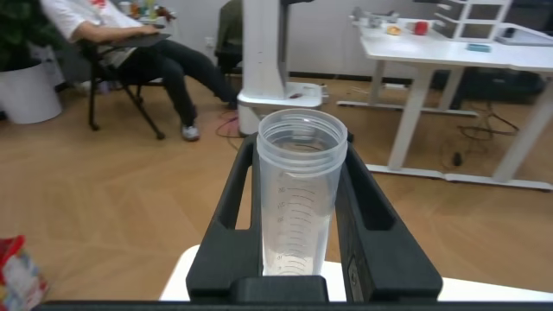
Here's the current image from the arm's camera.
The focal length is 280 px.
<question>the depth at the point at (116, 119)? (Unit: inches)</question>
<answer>87.2 inches</answer>
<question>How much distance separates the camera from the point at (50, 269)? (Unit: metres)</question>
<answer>1.148 metres</answer>
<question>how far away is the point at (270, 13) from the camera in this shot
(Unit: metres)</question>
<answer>1.565 metres</answer>
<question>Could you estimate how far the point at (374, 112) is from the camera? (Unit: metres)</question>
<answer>2.384 metres</answer>
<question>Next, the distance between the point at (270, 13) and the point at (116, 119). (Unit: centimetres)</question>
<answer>148.9 centimetres</answer>
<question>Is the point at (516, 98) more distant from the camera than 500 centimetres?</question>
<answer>no</answer>
